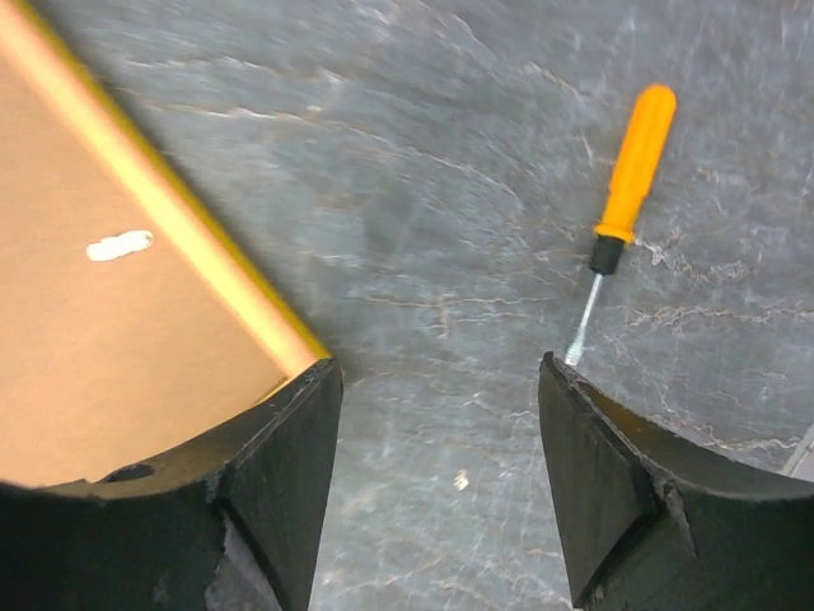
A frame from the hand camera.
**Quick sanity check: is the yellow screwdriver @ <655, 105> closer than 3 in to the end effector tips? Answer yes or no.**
No.

